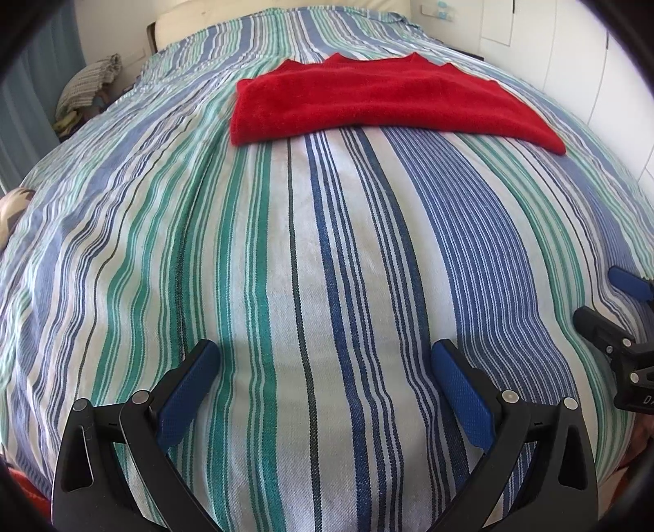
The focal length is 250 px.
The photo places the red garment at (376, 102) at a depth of 7 in.
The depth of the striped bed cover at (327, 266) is 4 in.
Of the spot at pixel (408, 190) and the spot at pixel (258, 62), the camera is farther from the spot at pixel (258, 62).
